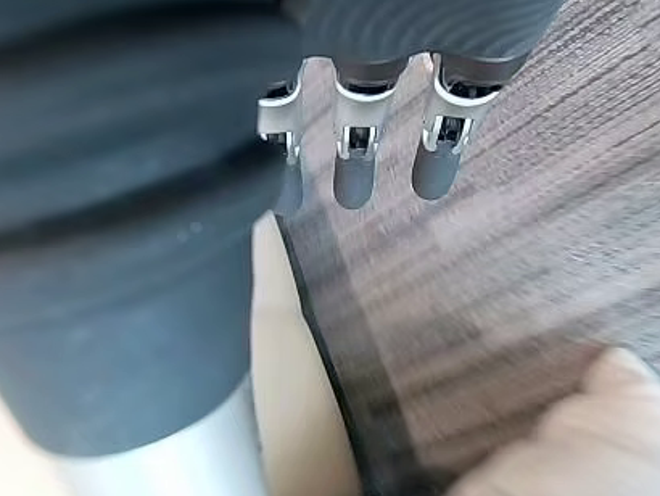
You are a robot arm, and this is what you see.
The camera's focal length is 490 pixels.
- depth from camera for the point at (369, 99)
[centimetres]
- 15.1 cm
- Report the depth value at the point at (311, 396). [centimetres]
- 50.7 cm
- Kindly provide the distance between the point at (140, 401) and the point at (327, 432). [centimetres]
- 46.0 cm
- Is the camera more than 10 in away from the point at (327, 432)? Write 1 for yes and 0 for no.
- 1
